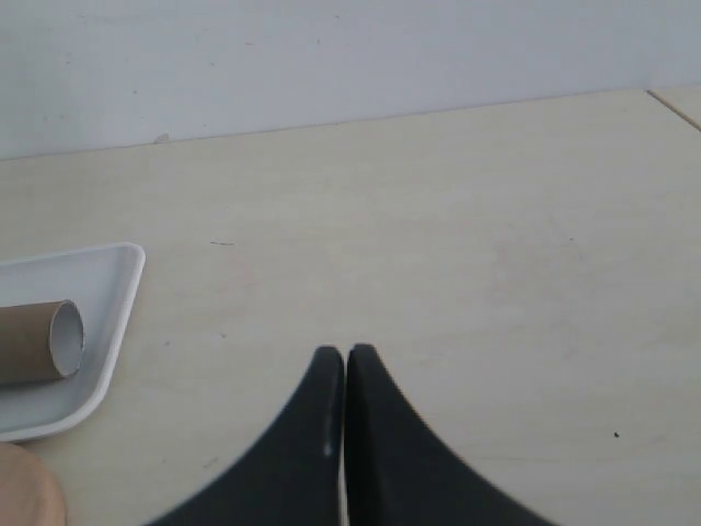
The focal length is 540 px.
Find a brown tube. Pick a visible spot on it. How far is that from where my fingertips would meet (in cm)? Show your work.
Where the fingertips would meet: pixel (346, 384), depth ≈ 12.0 cm
Brown tube: pixel (42, 334), depth ≈ 32.9 cm
Ahead = object depth − fingertip depth = 32.9 − 12.0 = 20.9 cm
Right of the fingertips ≈ -18.4 cm
Down from the fingertips ≈ 2.5 cm
Distance = √(ahead² + right² + down²) = √(20.9² + (-18.4)² + 2.5²) = 28.0 cm
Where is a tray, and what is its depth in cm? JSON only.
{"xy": [99, 276], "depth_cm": 45.1}
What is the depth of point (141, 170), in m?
0.619
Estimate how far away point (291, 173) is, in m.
0.573
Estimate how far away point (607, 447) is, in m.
0.282
